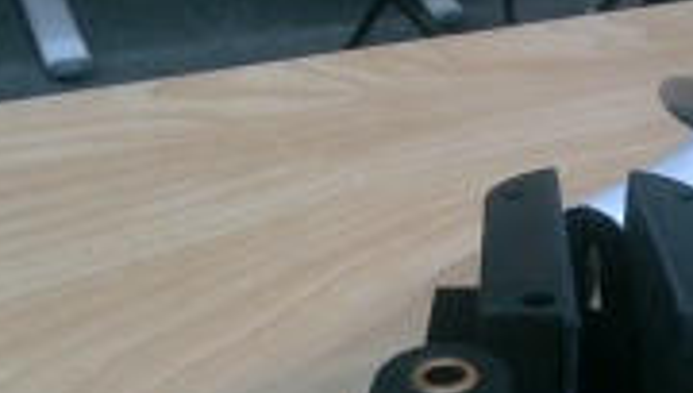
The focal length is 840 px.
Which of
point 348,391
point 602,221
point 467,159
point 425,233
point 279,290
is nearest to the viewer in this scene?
point 602,221

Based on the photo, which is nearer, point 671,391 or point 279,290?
point 671,391

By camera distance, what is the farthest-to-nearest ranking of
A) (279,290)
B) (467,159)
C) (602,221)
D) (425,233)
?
(467,159) > (425,233) > (279,290) > (602,221)

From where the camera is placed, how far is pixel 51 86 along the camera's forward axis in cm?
146.4

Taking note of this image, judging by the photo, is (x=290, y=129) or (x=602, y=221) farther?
(x=290, y=129)

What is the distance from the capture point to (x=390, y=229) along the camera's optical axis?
0.292 m

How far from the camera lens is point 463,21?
1723 millimetres

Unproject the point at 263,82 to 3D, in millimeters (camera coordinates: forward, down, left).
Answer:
(347, -46, 31)

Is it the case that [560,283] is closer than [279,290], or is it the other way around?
[560,283]

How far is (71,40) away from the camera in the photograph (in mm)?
1503

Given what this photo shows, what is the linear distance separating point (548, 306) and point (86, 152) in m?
0.251

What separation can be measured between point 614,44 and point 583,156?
101 millimetres

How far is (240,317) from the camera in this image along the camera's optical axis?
0.259 metres

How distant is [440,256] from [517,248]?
0.199 m

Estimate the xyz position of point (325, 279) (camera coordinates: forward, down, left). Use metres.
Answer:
(0.273, 0.026, 0.006)

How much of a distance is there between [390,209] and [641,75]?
167 mm

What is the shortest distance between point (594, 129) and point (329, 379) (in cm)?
17.3

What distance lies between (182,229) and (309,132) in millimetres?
68

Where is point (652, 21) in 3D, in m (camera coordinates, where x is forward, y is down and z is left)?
(0.432, -0.096, -0.166)

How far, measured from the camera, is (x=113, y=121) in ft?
1.045

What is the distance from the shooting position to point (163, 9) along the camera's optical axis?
1.666 m

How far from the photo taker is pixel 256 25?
1.671 meters

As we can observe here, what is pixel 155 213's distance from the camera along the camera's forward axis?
28.7 centimetres
